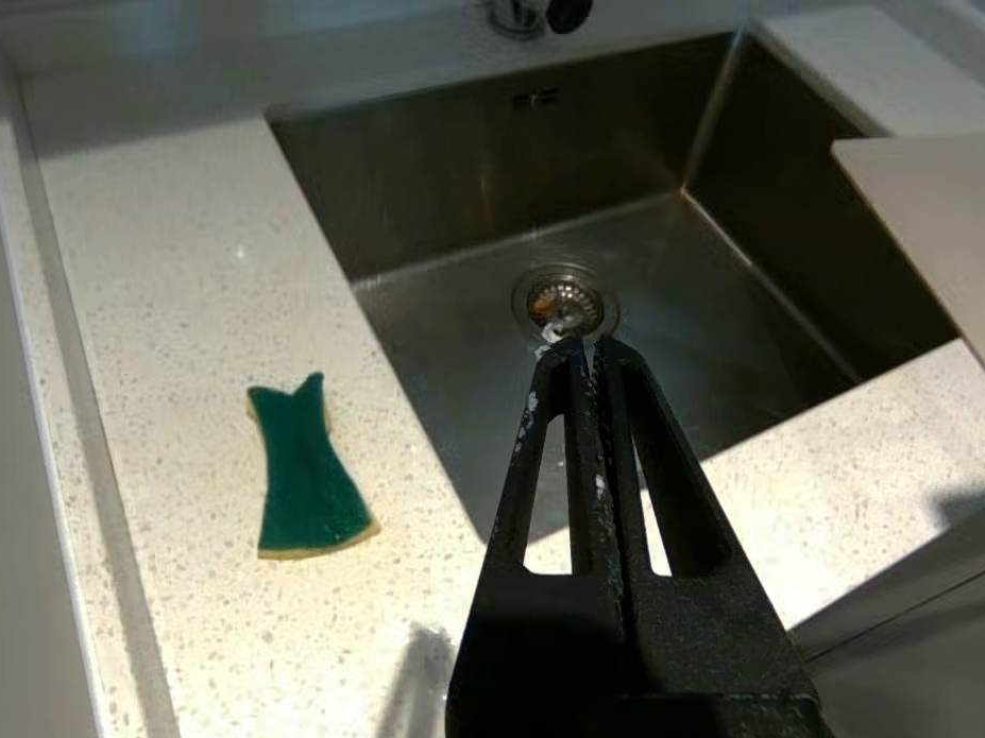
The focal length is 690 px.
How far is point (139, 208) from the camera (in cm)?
44.8
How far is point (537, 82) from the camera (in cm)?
64.4
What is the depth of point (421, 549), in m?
0.35
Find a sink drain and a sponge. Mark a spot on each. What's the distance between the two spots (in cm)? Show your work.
Sink drain: pixel (564, 306), depth: about 75.8 cm
Sponge: pixel (319, 521), depth: about 33.5 cm
Difference in the image plane: about 20.9 cm
Depth difference = 75.8 - 33.5 = 42.3 cm
Distance = sqrt(difference in the image plane^2 + depth difference^2) = sqrt(20.9^2 + 42.3^2) = 47.2 cm
